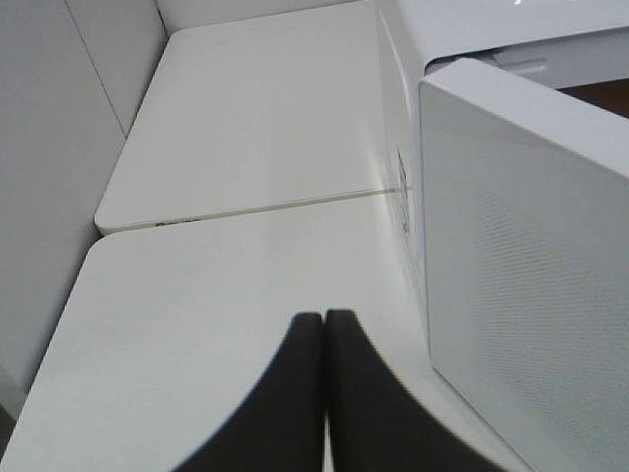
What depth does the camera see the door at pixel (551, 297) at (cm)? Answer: That's 25.5 cm.
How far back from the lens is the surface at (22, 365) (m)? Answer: About 0.491 m from the camera.
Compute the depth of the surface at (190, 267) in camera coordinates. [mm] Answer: Estimated at 566 mm.
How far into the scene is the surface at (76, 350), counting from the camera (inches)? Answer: The depth is 20.0 in.
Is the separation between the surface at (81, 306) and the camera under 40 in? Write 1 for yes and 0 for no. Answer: 1
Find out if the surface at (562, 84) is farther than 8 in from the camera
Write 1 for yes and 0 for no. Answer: 1
